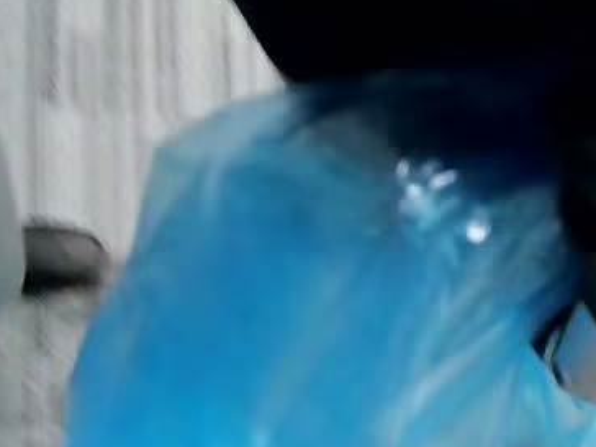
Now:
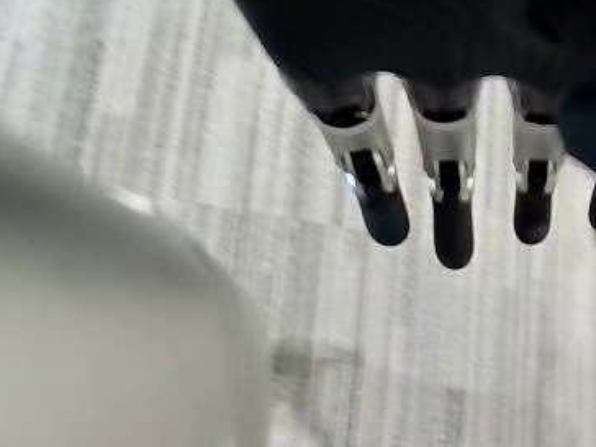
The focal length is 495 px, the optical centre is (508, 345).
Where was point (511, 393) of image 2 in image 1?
hidden
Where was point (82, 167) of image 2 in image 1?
[60, 88]
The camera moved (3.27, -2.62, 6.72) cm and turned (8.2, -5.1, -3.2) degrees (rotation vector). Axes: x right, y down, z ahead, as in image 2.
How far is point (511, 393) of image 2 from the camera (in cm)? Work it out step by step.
Same point in image 1: hidden, so can't triangulate
Depth by eye ≈ 58.1 cm
